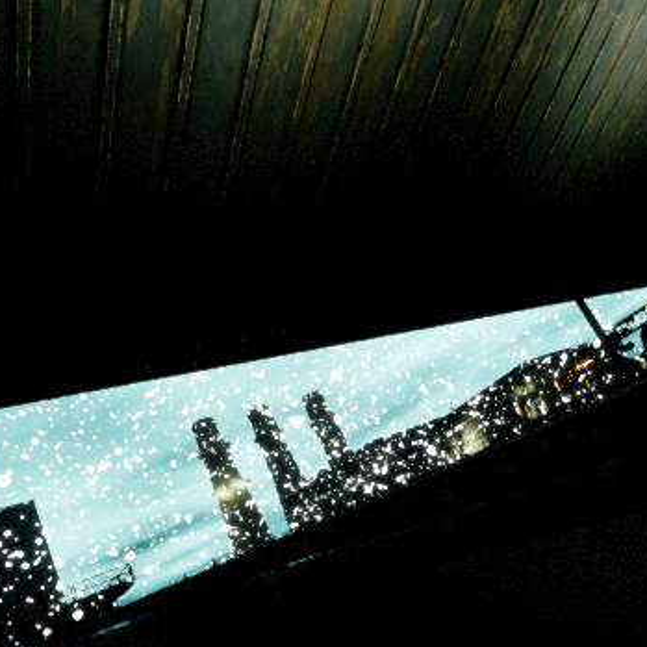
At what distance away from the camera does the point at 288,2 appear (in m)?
4.22

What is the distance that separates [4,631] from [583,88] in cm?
3567

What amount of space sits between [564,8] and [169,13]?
402cm

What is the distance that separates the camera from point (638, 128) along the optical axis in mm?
8126

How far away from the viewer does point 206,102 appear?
168 inches

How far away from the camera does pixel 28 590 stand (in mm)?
34607

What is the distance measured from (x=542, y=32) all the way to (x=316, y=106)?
2.67 meters

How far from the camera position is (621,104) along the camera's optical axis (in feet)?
24.6

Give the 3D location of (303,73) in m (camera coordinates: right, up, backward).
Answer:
(-0.13, 1.84, -4.59)

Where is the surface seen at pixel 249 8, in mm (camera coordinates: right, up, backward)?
(-466, 2034, -4085)

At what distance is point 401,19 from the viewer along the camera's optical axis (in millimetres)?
4830

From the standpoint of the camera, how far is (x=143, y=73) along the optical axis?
3927 millimetres

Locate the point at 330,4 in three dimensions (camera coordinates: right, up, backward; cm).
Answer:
(7, 224, -441)

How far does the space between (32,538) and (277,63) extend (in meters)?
39.0

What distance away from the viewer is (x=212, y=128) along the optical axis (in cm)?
441

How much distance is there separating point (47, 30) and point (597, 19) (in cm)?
539

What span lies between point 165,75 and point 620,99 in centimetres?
592

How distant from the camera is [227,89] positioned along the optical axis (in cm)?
431
